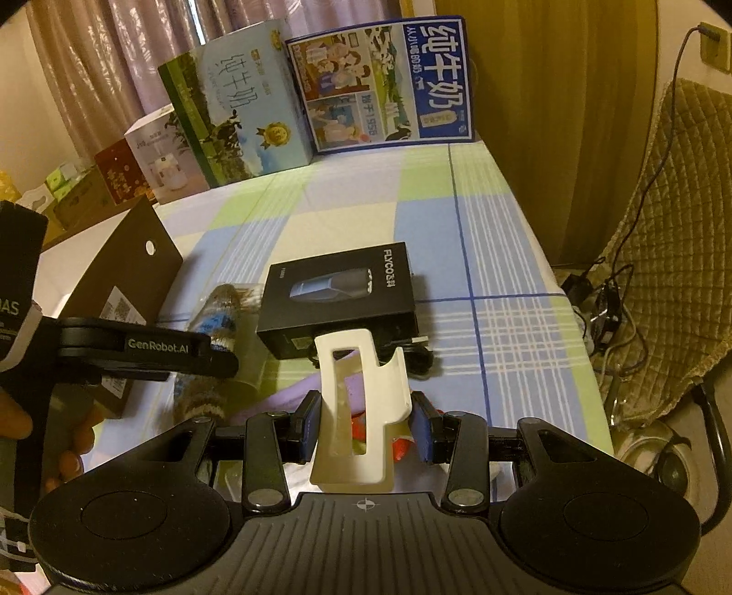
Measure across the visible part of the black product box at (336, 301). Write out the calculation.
True size ≈ 12.2 cm
Endpoints: (260, 313), (412, 290)
Size in pixels = sqrt((412 - 260)^2 + (313 - 290)^2) = 154 px
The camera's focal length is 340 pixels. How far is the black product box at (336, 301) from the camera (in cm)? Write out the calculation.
Depth = focal length * true size / size in pixels = 340 * 12.2 / 154 = 26.9 cm
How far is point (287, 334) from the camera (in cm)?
26.2
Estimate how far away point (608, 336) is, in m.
0.514
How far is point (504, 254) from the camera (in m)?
0.320
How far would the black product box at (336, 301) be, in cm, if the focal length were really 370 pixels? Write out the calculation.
Depth = focal length * true size / size in pixels = 370 * 12.2 / 154 = 29.3 cm
